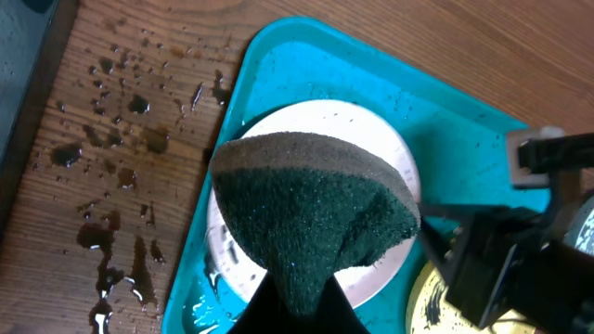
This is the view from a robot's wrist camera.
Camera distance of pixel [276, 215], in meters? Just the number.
0.070

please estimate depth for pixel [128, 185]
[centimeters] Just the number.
22.5

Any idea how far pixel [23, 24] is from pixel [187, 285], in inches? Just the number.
8.3

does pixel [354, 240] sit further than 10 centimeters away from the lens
nope

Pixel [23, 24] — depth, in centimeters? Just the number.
19.0

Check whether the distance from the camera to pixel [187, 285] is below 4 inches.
nope

